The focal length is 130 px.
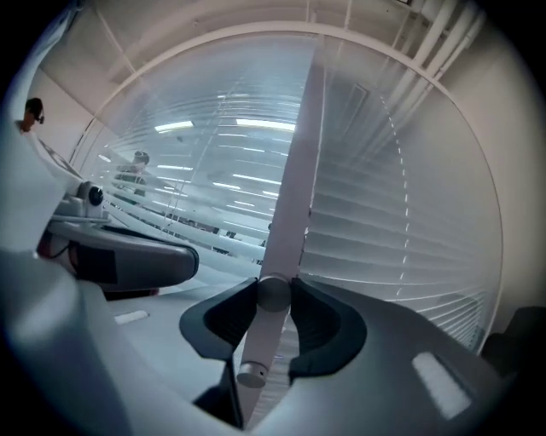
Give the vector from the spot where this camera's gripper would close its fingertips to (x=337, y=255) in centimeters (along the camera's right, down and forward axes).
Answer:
(8.0, -0.8, 2.9)

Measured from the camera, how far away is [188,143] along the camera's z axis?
18.8cm

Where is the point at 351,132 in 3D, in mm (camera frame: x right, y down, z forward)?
(126, -136, 169)

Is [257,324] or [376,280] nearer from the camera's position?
[257,324]

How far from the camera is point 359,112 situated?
0.18 meters

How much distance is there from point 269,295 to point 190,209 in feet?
0.49

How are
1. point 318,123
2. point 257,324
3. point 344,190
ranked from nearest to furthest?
point 257,324 → point 318,123 → point 344,190

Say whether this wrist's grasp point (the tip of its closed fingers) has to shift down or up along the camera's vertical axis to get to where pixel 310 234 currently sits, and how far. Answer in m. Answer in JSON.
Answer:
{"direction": "up", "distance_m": 0.032}

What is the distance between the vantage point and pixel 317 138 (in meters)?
0.12

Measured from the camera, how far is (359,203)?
0.481 ft

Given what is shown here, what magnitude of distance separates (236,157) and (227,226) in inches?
4.01

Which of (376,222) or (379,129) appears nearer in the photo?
(376,222)

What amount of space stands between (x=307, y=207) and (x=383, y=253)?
12.6 cm

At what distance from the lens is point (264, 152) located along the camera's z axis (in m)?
0.17

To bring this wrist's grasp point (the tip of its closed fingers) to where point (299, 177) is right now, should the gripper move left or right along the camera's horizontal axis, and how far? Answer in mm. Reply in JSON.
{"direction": "right", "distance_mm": 31}

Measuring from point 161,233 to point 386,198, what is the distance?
13.09 inches

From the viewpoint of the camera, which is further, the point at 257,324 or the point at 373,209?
the point at 373,209

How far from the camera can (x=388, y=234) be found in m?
0.14

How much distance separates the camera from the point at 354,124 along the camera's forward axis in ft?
0.57

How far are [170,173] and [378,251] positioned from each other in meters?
0.33

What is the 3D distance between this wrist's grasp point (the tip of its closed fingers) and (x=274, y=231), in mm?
40

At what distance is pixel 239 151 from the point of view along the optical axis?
0.579 feet

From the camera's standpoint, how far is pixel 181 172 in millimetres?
176

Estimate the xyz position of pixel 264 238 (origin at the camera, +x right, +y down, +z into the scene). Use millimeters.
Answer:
(-10, 27, 150)

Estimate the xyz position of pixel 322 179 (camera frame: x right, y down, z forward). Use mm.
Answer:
(61, -46, 154)

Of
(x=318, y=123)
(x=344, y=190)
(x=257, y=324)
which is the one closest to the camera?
(x=257, y=324)

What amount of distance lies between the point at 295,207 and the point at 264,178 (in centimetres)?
7.3
